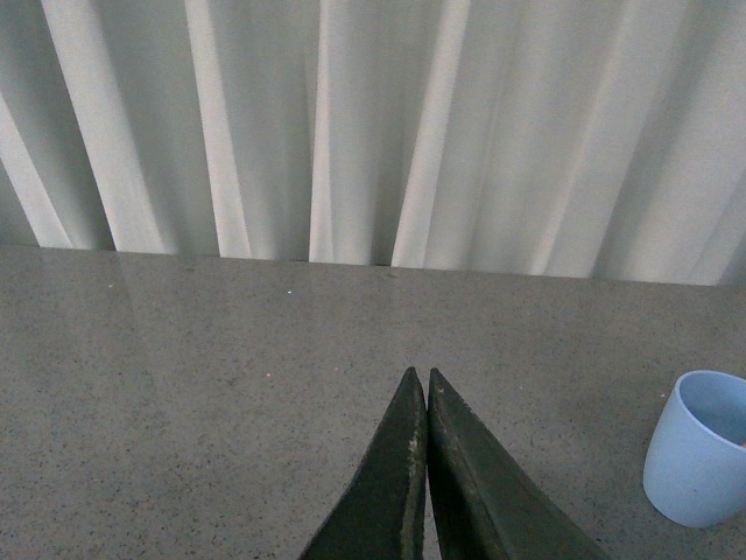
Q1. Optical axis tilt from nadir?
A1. 59 degrees.

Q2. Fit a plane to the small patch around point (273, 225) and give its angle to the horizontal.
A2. 83 degrees.

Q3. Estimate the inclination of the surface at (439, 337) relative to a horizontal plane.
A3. 0 degrees.

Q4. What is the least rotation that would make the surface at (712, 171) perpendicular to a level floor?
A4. 5 degrees.

